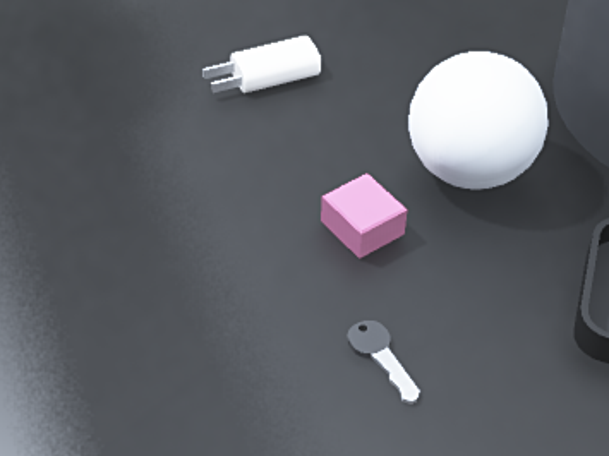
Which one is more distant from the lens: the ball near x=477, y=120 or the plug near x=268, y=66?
The plug
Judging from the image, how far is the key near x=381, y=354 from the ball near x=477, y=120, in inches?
4.7 inches
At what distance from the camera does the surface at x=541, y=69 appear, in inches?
26.6 inches
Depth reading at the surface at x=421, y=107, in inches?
22.8 inches
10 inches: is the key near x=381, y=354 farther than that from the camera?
Yep
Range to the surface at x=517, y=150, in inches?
22.4 inches
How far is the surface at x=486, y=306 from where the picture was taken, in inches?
21.9 inches
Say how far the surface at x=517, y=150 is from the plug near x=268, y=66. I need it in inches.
6.0 inches
